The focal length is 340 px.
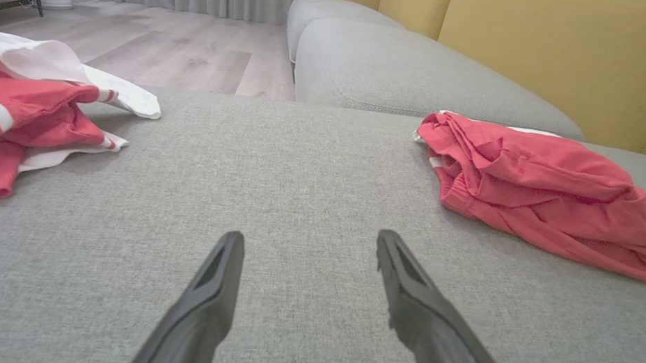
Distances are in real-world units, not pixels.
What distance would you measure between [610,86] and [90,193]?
0.941 meters

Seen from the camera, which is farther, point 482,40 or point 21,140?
point 482,40

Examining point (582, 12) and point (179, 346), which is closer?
point (179, 346)

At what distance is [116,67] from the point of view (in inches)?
62.97

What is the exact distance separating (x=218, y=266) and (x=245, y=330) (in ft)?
0.260

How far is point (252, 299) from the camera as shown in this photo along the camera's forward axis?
6.43 inches

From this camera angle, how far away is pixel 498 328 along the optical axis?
0.572 ft

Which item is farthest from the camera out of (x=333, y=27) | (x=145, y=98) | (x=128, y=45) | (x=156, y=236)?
(x=128, y=45)

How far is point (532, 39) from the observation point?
100.0 cm

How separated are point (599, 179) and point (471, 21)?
1.344 m

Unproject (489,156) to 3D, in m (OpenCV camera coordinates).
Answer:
(0.112, -0.016, 0.238)

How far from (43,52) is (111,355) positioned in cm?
23.8

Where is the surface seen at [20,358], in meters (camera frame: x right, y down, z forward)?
(-0.123, 0.072, 0.123)

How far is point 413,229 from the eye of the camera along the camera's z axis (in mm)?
227

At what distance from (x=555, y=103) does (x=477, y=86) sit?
0.285 meters

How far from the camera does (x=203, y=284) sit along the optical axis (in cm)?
8.1

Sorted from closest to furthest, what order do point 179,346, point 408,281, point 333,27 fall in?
1. point 179,346
2. point 408,281
3. point 333,27

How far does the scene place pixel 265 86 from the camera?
66.97 inches

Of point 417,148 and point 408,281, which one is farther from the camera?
point 417,148

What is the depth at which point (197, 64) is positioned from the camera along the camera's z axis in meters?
1.855

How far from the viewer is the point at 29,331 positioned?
13.2cm

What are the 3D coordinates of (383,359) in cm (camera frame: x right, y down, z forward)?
(2.8, 8.2, 15.1)

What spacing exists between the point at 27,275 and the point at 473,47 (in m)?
1.446
